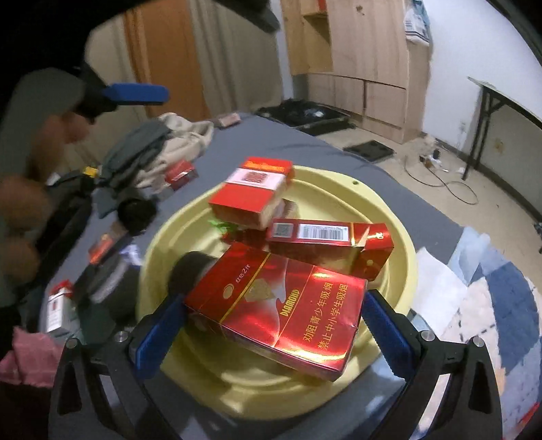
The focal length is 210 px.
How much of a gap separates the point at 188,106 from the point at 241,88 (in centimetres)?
50.6

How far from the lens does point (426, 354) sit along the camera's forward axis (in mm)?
47

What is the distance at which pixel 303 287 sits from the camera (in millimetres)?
105

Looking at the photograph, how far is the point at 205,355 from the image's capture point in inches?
5.26

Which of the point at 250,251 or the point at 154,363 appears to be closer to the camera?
the point at 154,363

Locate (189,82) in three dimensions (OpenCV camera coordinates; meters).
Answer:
(-0.675, -1.136, 1.380)

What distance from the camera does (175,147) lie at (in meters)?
0.386

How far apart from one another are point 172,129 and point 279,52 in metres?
1.864

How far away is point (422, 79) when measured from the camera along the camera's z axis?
1.037 m

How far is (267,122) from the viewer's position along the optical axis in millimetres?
479

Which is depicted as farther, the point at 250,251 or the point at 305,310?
the point at 250,251

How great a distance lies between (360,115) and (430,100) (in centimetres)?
65.7

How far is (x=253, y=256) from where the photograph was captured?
0.411 feet

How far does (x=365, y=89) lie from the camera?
129.5 centimetres

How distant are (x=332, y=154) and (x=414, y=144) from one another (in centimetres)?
146.5

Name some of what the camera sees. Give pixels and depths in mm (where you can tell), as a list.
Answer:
- yellow basin [390,216]: 171 mm
- slim red pack [329,243]
- shiny red Diamond carton [281,304]: 99 mm

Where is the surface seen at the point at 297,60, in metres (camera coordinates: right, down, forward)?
(0.238, -1.496, 1.555)

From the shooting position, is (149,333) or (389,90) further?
(389,90)
